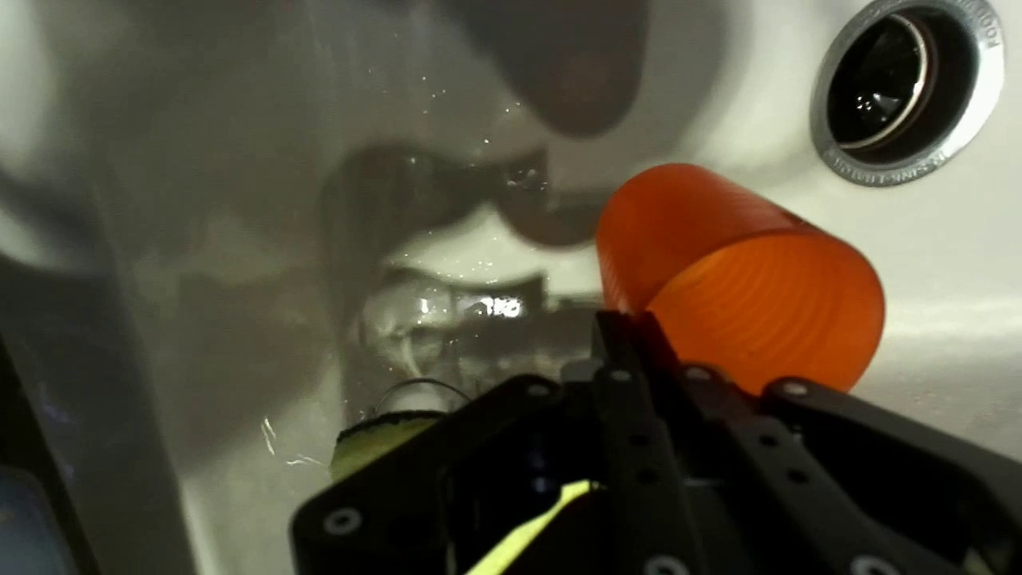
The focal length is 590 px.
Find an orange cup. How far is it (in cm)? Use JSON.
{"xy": [761, 292], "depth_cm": 19.8}
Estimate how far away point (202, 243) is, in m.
0.316
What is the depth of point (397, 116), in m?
0.305
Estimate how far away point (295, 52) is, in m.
0.286
